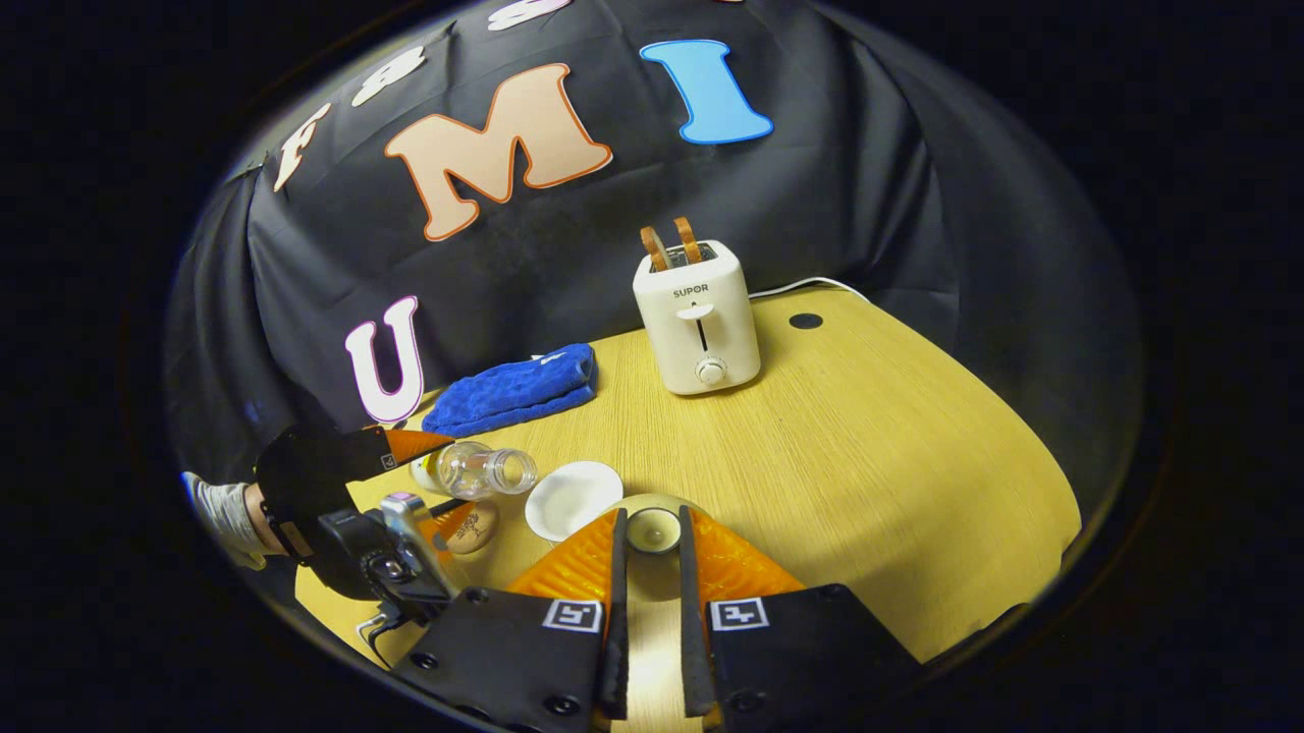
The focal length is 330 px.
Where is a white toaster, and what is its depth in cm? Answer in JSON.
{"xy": [695, 306], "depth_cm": 33.4}
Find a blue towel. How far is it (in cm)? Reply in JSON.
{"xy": [523, 390], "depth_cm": 49.1}
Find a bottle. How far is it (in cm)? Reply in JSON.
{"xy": [464, 471], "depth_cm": 22.7}
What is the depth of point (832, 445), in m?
0.272
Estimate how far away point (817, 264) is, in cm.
54.0
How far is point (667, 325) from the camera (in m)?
0.352
